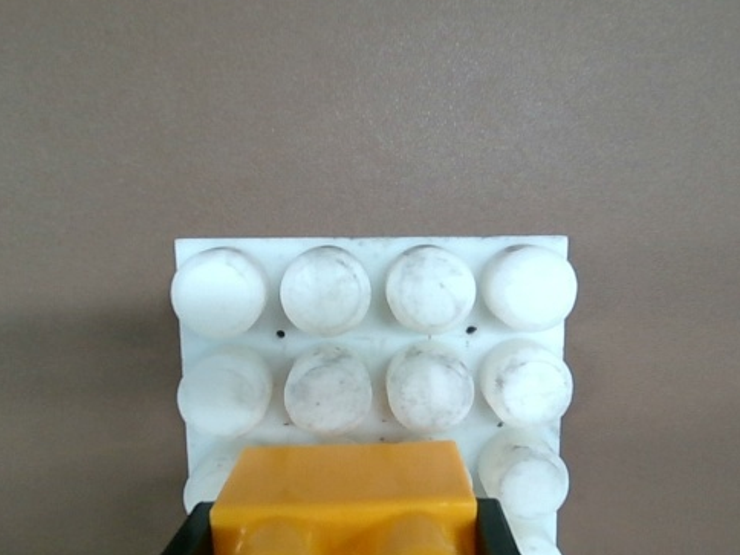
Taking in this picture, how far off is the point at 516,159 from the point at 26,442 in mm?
187

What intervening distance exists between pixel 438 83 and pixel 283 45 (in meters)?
0.050

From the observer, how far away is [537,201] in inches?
7.68

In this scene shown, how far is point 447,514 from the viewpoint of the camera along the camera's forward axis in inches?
5.40

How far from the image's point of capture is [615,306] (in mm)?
200

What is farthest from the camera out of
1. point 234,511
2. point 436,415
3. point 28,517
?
point 28,517

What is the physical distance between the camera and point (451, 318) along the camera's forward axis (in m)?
0.175

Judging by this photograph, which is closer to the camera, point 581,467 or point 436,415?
point 436,415

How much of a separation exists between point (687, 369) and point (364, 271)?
0.391ft

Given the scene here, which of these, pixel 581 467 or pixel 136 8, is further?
pixel 581 467

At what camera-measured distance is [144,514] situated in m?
0.201

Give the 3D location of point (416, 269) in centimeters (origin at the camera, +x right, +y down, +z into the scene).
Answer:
(1.4, -0.2, 17.2)

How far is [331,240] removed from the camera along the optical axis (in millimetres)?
192

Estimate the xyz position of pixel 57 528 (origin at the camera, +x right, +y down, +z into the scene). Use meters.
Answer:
(-0.107, 0.086, 0.200)

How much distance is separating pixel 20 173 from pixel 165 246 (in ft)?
0.161

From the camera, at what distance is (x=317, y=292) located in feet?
0.567

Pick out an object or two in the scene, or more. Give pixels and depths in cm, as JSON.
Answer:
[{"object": "yellow block", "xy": [349, 549], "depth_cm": 13.6}]

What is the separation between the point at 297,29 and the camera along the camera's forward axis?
187 mm
